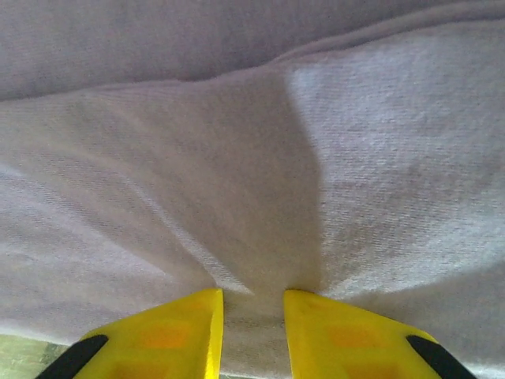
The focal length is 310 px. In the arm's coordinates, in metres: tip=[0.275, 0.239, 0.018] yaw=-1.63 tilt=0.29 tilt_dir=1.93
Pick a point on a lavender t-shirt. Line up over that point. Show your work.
Lavender t-shirt: pixel (237, 174)
Going straight down, the gripper lands at: (257, 301)
Gap right in the picture ≈ -0.005 m
Gap up in the picture ≈ 0.044 m
Picture right, in the arm's axes = (cos(yaw), sin(yaw)) = (cos(-1.63), sin(-1.63)) = (-0.059, -0.998)
Picture up, in the arm's axes = (-sin(yaw), cos(yaw)) = (0.998, -0.059)
Move = gap right * picture right + gap up * picture up = -0.005 * (-0.059, -0.998) + 0.044 * (0.998, -0.059) = (0.044, 0.002) m
Target = tip + move = (0.275, 0.239) + (0.044, 0.002) = (0.319, 0.241) m
Distance to move = sqrt(0.044^2 + 0.002^2) = 0.044 m
Lined up to begin with (within 0.02 m)? 0.044 >= 0.02, so no
